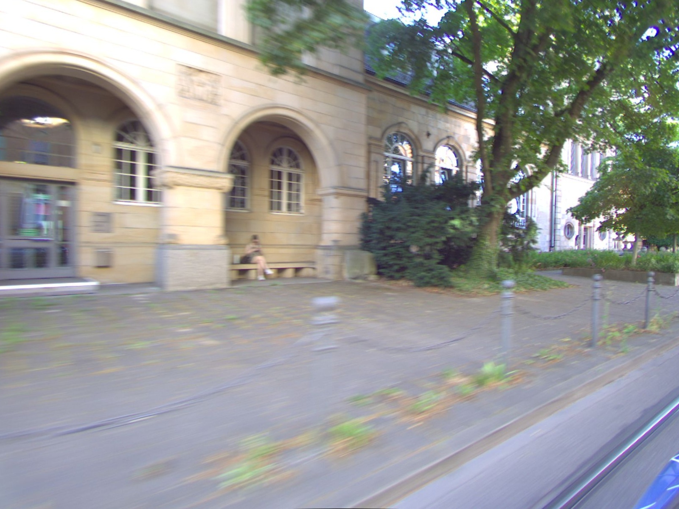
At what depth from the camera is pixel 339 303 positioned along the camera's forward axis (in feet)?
28.5

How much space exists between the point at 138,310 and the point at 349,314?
11.9 feet

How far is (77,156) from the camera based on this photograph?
1067cm

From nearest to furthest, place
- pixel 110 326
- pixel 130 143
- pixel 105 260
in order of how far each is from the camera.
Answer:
pixel 110 326 < pixel 105 260 < pixel 130 143

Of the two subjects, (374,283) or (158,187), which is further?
(374,283)

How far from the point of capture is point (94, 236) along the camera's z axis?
10.8m

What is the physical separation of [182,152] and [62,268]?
5244 millimetres

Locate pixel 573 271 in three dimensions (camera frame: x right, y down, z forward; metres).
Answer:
(10.86, 0.76, 19.32)

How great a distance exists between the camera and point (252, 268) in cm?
1303

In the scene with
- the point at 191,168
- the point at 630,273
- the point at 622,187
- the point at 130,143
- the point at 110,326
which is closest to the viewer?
the point at 110,326

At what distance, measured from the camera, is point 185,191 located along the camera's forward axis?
1004 cm

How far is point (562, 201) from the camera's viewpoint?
29002 mm

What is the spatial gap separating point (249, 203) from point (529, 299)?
343 inches

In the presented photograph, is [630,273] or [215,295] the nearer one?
[215,295]

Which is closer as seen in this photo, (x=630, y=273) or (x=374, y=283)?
(x=374, y=283)

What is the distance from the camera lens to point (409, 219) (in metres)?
11.2

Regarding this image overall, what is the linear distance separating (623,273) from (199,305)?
1765 centimetres

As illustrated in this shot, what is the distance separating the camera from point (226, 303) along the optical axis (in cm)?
818

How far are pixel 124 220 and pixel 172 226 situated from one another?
2168 mm

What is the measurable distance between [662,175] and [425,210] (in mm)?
10357

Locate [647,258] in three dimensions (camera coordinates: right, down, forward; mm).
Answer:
(14376, 189, 19430)

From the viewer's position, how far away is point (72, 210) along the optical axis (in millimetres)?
10685

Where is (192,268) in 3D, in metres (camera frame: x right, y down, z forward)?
(-3.51, 0.31, 10.14)
